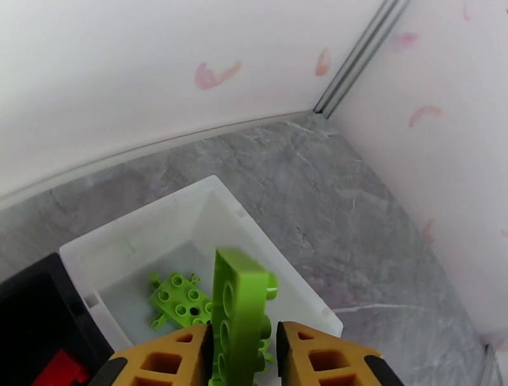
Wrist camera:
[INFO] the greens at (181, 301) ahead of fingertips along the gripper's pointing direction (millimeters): 72
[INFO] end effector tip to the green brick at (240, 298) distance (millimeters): 33
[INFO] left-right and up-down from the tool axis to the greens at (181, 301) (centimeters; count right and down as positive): -5, 7
